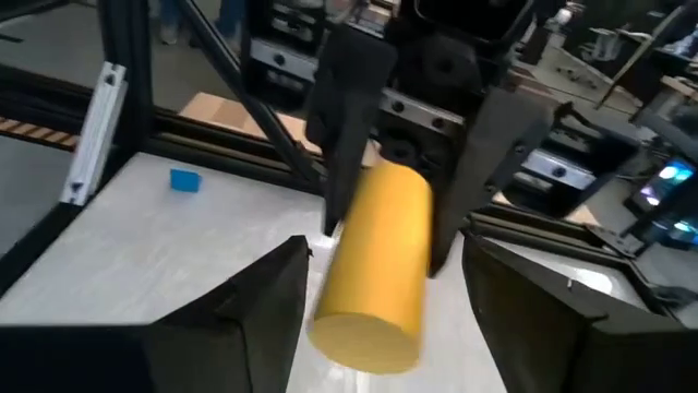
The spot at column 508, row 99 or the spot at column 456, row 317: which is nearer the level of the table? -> The spot at column 456, row 317
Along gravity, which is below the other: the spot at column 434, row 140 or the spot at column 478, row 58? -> The spot at column 434, row 140
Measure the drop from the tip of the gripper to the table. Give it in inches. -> Around 9.0 inches
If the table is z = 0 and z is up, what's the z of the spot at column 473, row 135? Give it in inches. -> Around 9.9 inches
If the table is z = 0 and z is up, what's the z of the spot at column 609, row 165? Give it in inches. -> Around 9.8 inches
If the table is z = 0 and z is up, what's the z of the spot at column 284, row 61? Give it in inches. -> Around 9.4 inches
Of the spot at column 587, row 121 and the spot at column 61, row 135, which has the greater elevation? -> The spot at column 587, row 121
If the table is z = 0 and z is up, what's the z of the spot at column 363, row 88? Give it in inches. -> Around 9.9 inches
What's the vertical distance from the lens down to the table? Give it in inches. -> Around 12.1 inches
